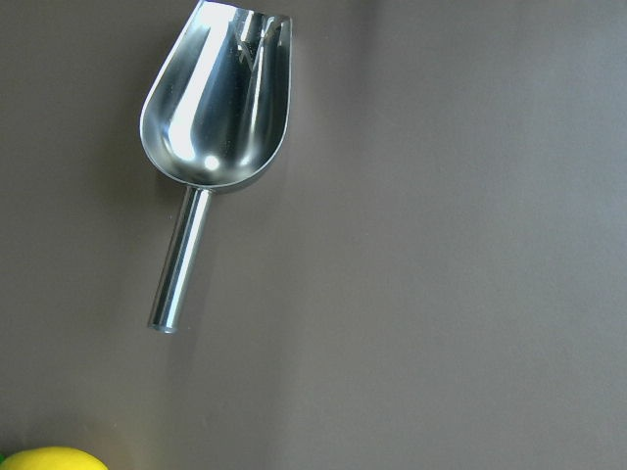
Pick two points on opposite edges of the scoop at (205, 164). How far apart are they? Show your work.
True span ≈ 7.3 cm
Edge pixels: (140, 134), (246, 184)
Span in the image = √((246 - 140)² + (184 - 134)²) = 117 px
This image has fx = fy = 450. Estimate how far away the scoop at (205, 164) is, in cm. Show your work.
Depth = focal length × true span / span in the image = 450 × 7.3 / 117 = 28.1 cm
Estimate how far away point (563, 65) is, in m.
0.321
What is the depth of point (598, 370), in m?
0.313
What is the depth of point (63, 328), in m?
0.333
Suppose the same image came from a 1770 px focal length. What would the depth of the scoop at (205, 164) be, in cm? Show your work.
Depth = focal length × true span / span in the image = 1770 × 7.3 / 117 = 110.4 cm
